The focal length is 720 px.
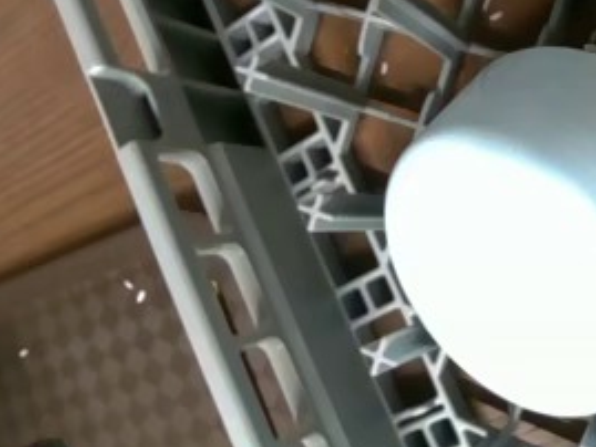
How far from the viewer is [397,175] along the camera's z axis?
0.221 m

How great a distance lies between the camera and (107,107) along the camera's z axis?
0.912 ft

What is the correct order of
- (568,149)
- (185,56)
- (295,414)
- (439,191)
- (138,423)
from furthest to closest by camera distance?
(138,423), (185,56), (295,414), (439,191), (568,149)

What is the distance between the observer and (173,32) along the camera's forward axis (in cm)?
32.8

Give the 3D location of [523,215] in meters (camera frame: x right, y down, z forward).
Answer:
(0.060, -0.002, 0.183)

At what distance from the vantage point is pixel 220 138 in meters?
0.319

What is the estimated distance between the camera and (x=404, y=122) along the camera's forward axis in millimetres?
299

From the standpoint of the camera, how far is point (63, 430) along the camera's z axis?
1.398 ft

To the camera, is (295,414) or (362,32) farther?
(362,32)

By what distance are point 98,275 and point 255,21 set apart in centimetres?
16.2

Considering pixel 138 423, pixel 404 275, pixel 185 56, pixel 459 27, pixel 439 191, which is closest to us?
pixel 439 191

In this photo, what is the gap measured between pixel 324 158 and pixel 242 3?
87 mm

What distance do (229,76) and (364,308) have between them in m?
0.125

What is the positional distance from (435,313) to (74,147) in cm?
26.3

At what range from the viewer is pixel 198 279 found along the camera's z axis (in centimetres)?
26.3

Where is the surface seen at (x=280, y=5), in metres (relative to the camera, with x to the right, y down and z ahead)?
(-0.006, -0.093, 0.316)

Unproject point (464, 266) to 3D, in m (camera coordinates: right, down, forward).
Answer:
(0.049, 0.013, 0.207)

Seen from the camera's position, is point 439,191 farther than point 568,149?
Yes

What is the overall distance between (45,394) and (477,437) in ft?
0.828

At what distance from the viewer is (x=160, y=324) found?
391 millimetres

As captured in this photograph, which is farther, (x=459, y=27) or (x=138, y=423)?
(x=138, y=423)

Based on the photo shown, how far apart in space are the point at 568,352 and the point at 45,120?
33.5cm

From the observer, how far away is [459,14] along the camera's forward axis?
0.300 metres
